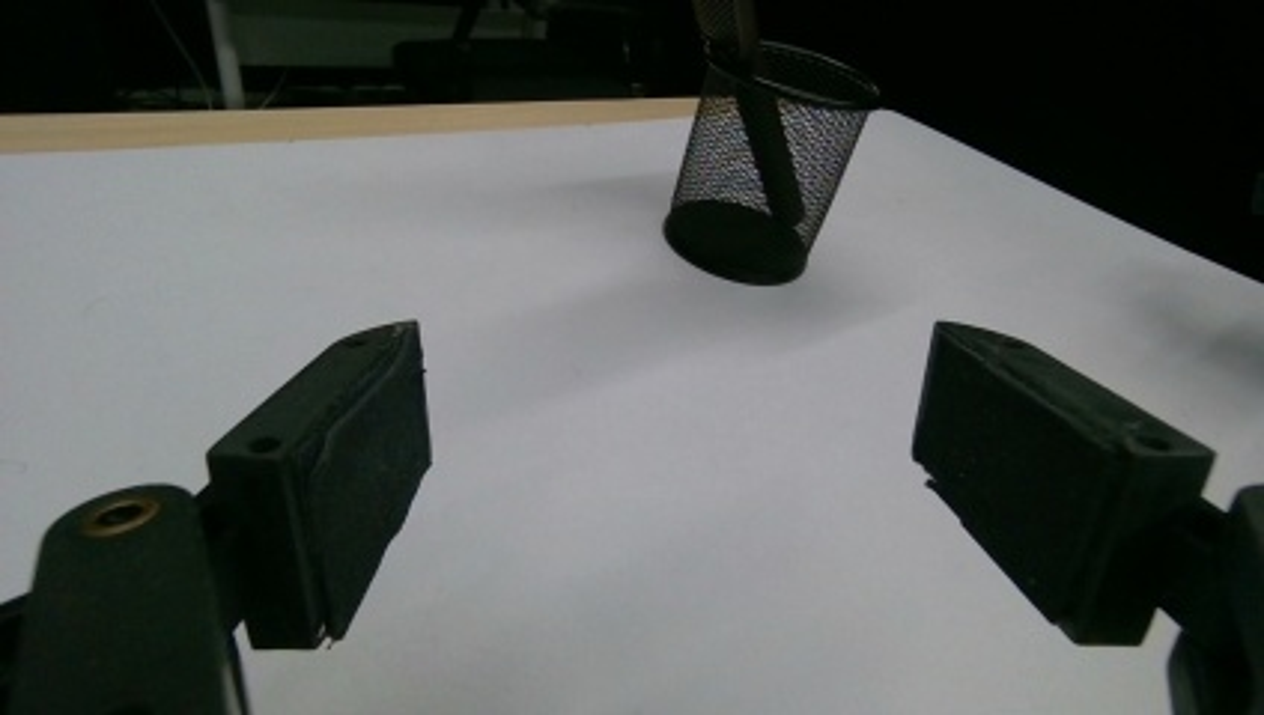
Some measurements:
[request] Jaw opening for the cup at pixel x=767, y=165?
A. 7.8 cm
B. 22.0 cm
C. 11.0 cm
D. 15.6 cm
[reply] A.
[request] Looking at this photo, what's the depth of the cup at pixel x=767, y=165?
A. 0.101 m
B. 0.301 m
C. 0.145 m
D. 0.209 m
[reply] B.
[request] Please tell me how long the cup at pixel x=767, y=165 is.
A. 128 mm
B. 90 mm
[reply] A.
